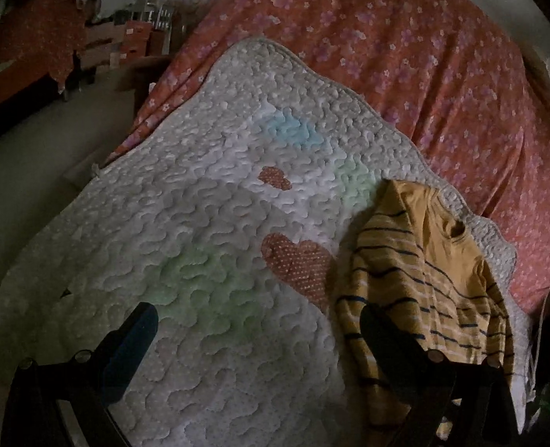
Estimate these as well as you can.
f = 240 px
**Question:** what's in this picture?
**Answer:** A striped yellow garment lies on a pale quilted cover with heart patches, with red floral fabric underneath and black gripper parts at the bottom edge.

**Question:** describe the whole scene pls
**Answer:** A pale quilted cover with heart patches is spread over red floral fabric, and a yellow garment with dark stripes lies on its right side. Black gripper parts poke in from the bottom edge. The floor and some cluttered items are visible in the dim background at the upper left.

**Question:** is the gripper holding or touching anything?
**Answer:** It doesn't look like it's holding anything, though I can't tell if it's touching the fabric.

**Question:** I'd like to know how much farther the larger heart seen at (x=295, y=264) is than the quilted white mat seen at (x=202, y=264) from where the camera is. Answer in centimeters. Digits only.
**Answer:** 4.2

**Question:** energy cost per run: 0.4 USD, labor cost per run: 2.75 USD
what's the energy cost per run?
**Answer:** 0.4 USD

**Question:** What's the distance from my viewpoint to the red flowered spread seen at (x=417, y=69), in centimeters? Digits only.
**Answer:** 30.6

